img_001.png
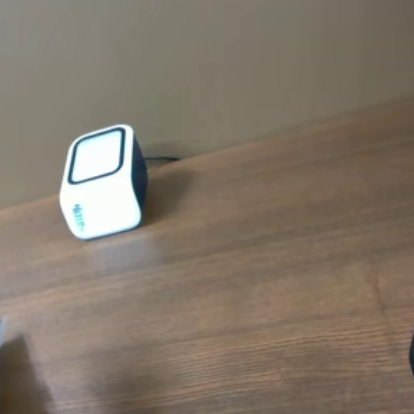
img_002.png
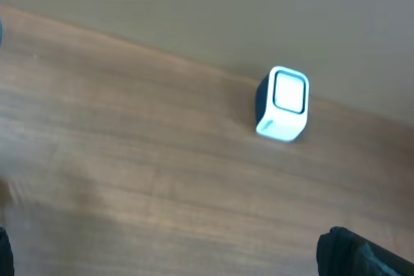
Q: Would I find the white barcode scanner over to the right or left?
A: Right
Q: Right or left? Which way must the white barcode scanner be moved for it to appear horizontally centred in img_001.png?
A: Right
